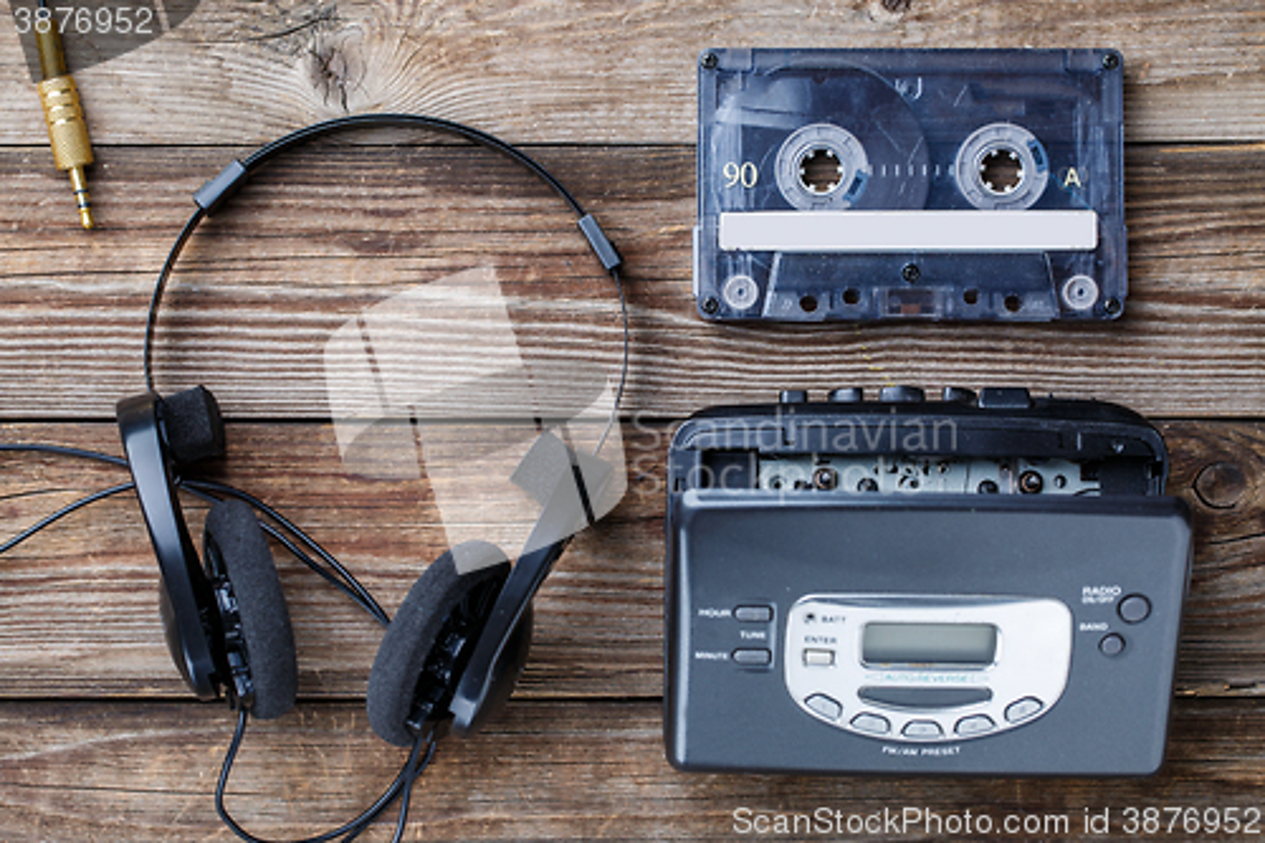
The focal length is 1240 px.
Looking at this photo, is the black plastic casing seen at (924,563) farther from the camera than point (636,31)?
nope

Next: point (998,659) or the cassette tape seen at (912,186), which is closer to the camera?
point (998,659)

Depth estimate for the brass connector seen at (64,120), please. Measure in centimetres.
roughly 31 cm

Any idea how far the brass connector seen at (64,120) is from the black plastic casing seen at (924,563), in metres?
roughly 0.23 m

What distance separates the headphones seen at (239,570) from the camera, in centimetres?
roughly 27 cm

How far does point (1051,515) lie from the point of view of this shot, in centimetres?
roughly 26 cm

